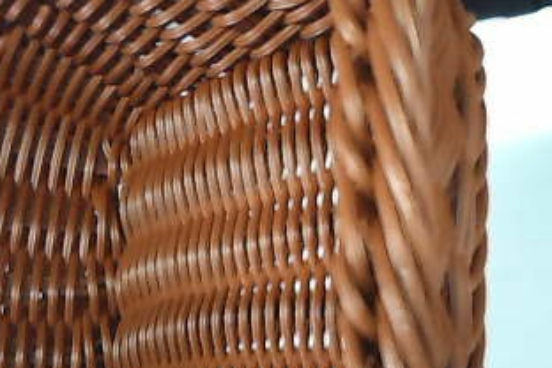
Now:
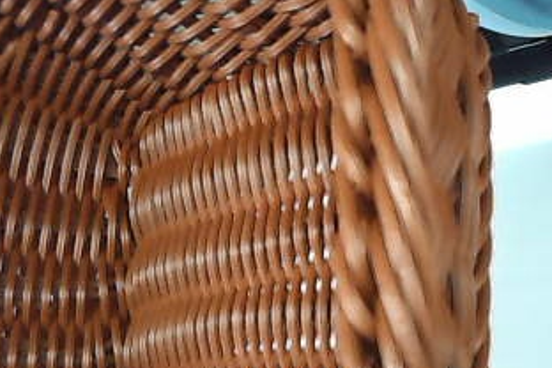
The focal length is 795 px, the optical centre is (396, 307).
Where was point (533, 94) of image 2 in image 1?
out of view
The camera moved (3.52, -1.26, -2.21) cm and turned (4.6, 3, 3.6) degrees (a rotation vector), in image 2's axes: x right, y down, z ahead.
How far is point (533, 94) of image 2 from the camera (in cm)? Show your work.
In image 1: out of view, so can't triangulate
Depth ≈ 45.3 cm
